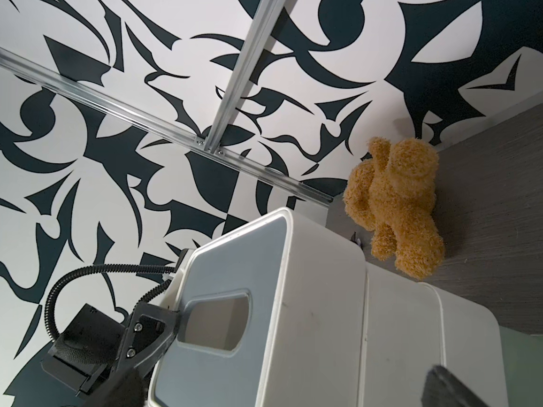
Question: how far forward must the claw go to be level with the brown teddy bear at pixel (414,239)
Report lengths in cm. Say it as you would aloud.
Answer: thirty-five centimetres

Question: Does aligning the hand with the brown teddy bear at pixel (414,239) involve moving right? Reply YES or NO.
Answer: YES

